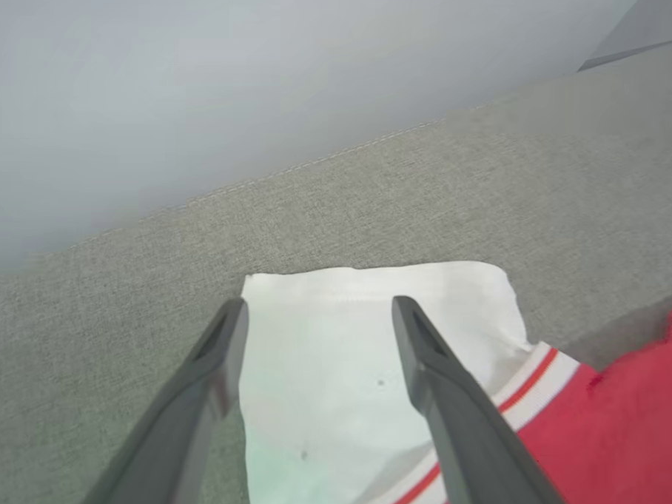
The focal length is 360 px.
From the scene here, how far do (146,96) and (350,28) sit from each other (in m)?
0.190

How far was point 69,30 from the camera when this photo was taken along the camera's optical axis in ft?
0.785

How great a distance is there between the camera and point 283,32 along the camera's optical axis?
31.2cm

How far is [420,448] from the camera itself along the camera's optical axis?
150mm

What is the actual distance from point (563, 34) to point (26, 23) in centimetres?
57.4

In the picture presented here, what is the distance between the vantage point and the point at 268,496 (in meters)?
0.136

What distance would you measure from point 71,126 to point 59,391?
0.249 metres

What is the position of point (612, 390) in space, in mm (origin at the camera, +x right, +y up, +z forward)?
(134, -67, 170)

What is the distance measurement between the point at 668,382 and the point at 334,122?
377 millimetres

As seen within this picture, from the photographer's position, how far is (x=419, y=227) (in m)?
0.203

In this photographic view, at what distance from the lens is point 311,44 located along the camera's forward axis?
1.103 ft

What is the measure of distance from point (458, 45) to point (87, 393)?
46.7 cm

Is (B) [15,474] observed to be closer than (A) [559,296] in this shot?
Yes

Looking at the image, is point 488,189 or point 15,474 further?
point 488,189

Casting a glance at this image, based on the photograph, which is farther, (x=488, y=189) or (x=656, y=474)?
(x=488, y=189)

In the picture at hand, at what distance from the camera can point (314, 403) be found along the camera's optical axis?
15.3 centimetres

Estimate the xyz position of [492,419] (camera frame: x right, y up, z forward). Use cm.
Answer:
(2.9, -3.2, 6.6)

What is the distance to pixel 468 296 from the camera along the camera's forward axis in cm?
18.6

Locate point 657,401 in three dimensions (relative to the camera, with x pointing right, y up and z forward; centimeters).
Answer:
(16.0, -7.4, 17.2)

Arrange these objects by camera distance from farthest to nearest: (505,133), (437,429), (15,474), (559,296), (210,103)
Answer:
(210,103) → (505,133) → (559,296) → (15,474) → (437,429)

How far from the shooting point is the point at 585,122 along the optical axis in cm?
26.8

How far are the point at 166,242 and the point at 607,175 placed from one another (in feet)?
0.908

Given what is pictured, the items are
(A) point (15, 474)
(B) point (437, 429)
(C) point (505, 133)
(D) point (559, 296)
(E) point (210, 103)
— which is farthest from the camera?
(E) point (210, 103)
